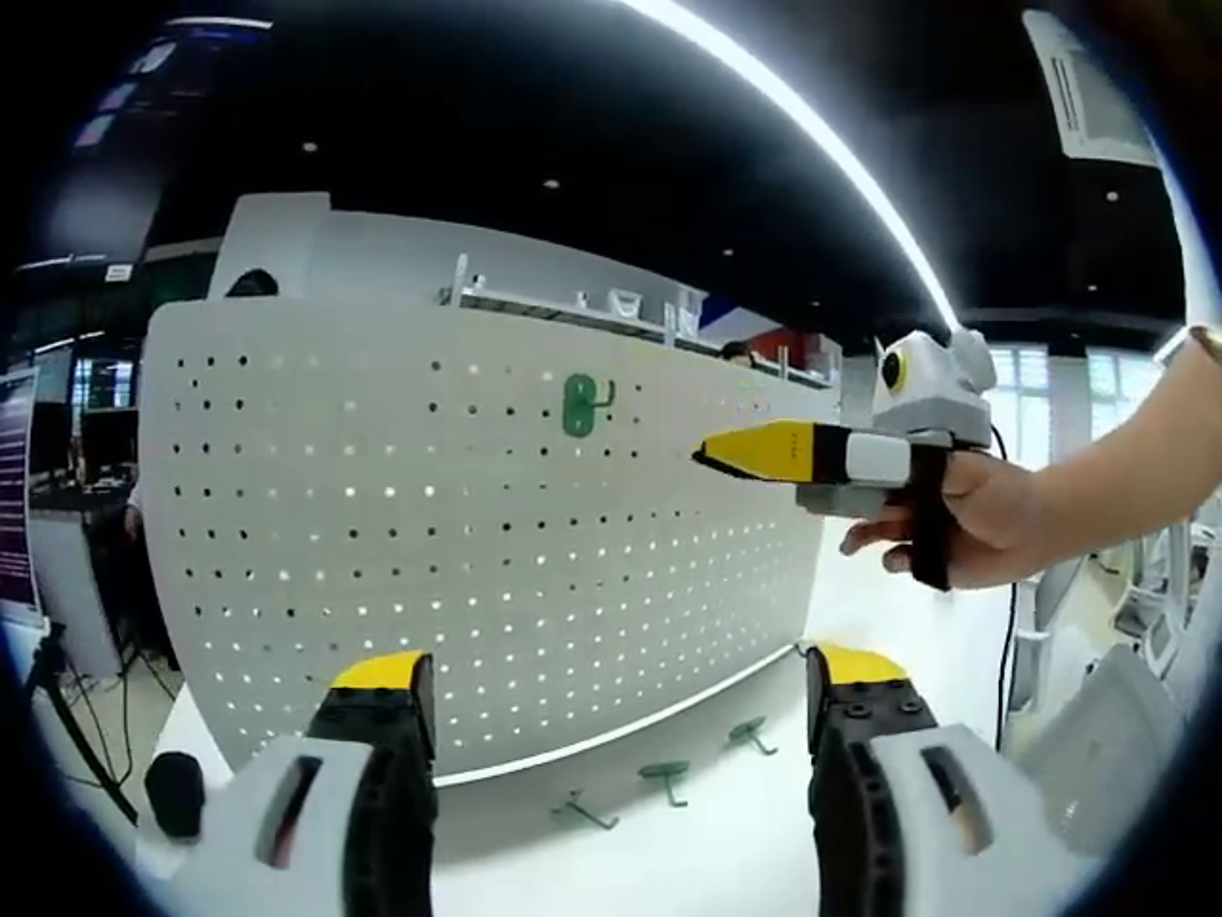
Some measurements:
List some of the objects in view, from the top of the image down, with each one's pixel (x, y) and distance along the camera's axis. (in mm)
- green hook: [581, 405]; 287 mm
- white pegboard: [522, 503]; 269 mm
- green hook: [749, 730]; 338 mm
- green hook: [669, 772]; 283 mm

